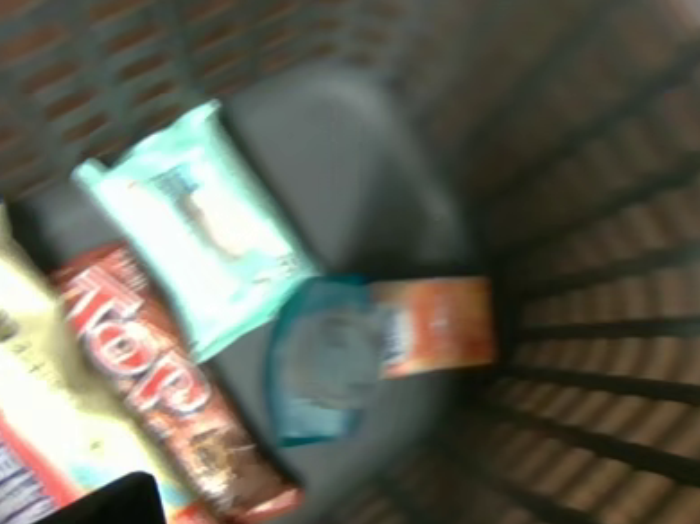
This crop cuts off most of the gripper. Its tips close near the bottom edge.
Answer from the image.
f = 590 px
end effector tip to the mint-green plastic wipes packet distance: 10.5 inches
